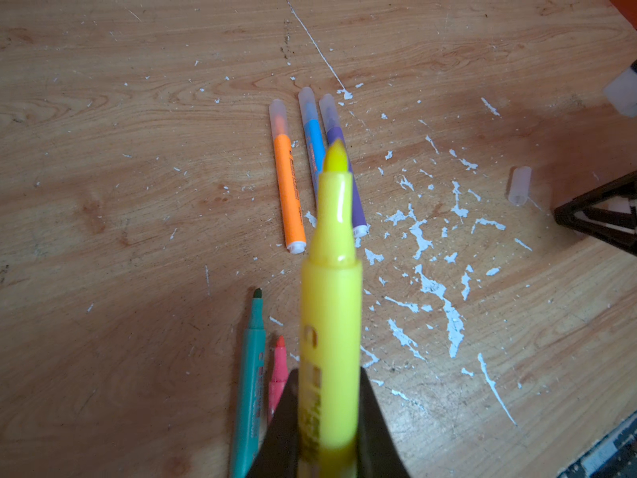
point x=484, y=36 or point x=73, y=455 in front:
point x=73, y=455
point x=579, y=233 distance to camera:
27.0 cm
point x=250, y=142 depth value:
24.0 cm
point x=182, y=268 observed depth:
20.0 cm
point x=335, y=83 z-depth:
27.8 cm
